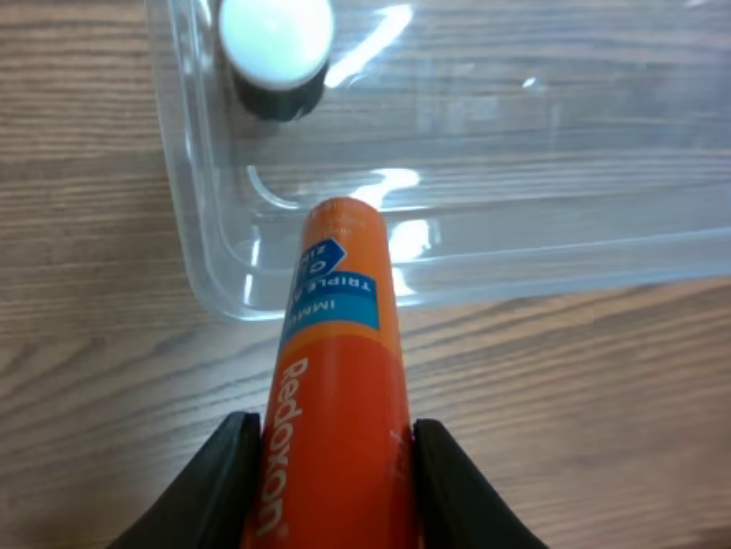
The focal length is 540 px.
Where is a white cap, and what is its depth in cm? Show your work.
Location: (275, 10)
Opposite edges: (219, 26), (333, 26)
Size in pixels = 333 - 219 = 114 px
Actual size ≈ 2.8 cm
Distance from the camera = focal length × actual size / size in pixels = 540 × 2.8 / 114 = 13.3 cm
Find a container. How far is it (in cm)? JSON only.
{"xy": [584, 118], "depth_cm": 27.0}
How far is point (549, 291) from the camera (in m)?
0.296
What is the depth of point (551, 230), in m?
0.285
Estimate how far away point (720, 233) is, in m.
0.296
